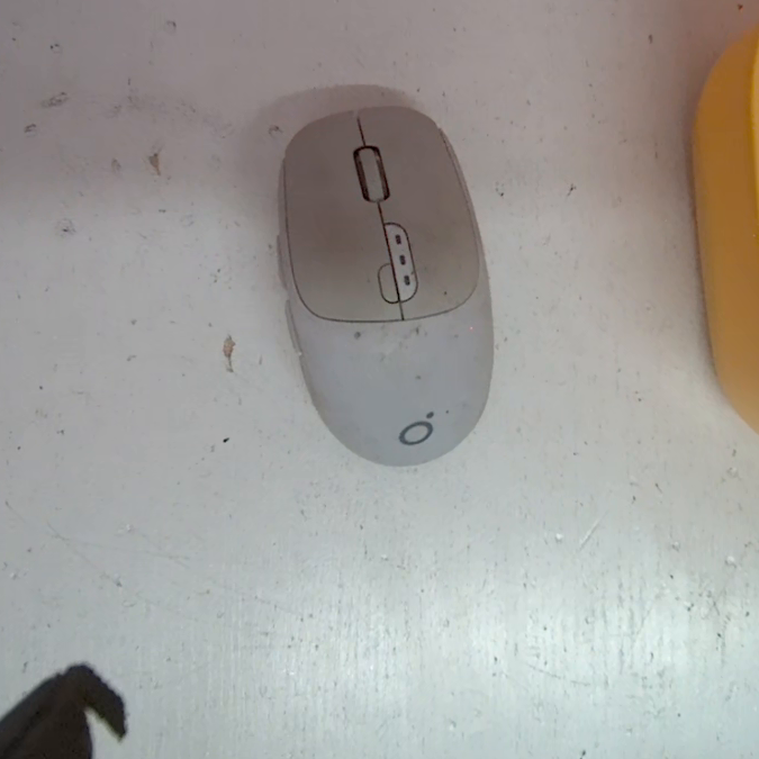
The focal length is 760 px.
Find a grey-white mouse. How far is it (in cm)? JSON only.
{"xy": [381, 241], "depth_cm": 22.4}
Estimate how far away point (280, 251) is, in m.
0.23
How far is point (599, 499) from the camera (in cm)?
26.9
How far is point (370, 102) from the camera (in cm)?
25.6
